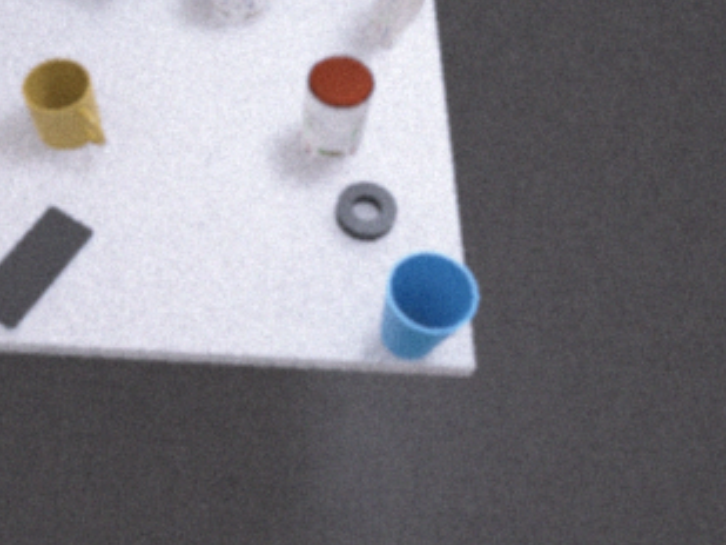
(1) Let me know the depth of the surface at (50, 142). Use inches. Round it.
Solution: About 33 inches.
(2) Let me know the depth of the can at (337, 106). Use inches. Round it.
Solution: About 31 inches.
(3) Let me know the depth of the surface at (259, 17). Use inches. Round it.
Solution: About 38 inches.
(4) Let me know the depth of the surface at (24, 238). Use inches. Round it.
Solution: About 31 inches.
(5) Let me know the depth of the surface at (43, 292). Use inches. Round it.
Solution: About 30 inches.
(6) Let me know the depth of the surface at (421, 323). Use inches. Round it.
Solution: About 32 inches.
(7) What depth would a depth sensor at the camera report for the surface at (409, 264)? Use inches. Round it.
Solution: Approximately 29 inches.
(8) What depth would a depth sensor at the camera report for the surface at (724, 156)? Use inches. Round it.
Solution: I'd say 78 inches.
